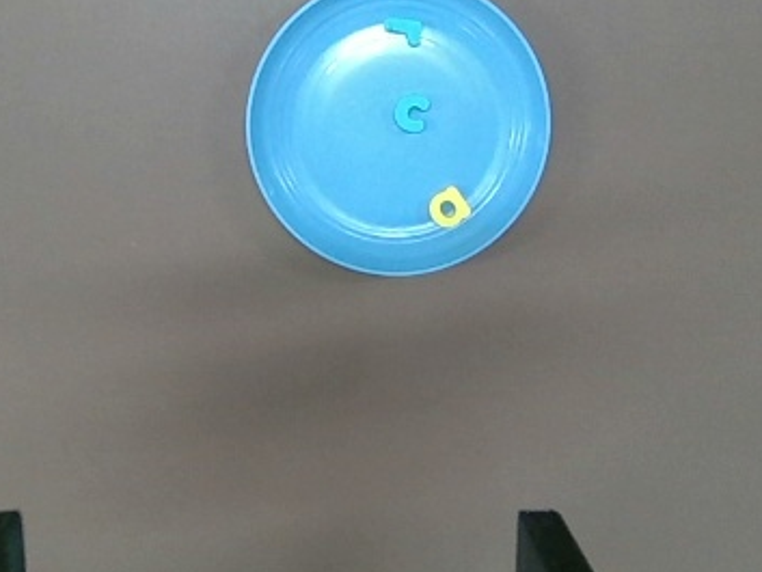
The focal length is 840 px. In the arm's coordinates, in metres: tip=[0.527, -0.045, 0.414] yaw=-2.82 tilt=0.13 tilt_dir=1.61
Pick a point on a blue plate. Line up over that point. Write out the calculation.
Blue plate: pixel (398, 104)
Where the gripper would land: (332, 175)
Error right in the picture ≈ 0.044 m
Error up in the picture ≈ 0.047 m
Picture right, in the arm's axes = (cos(yaw), sin(yaw)) = (cos(-2.82), sin(-2.82)) = (-0.949, -0.316)
Picture up, in the arm's axes = (-sin(yaw), cos(yaw)) = (0.316, -0.949)
Move = error right × picture right + error up × picture up = 0.044 × (-0.949, -0.316) + 0.047 × (0.316, -0.949) = (-0.027, -0.059) m
Target = tip + move = (0.527, -0.045) + (-0.027, -0.059) = (0.500, -0.104) m
Length of the move = √((-0.027)² + (-0.059)²) = 0.065 m
Already lined up (within 0.02 m)? 0.065 ≥ 0.02, so no
